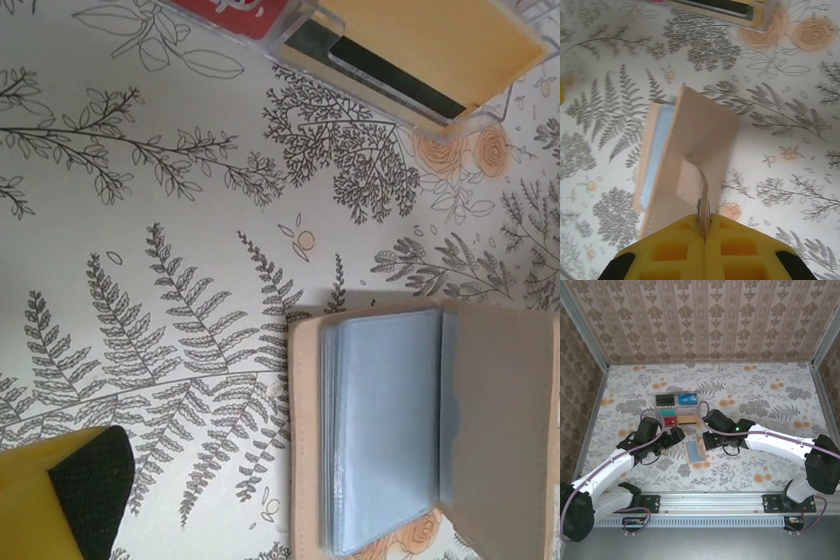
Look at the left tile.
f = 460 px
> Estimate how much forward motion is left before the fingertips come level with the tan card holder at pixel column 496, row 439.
6.5 centimetres
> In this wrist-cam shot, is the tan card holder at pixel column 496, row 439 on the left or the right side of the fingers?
right
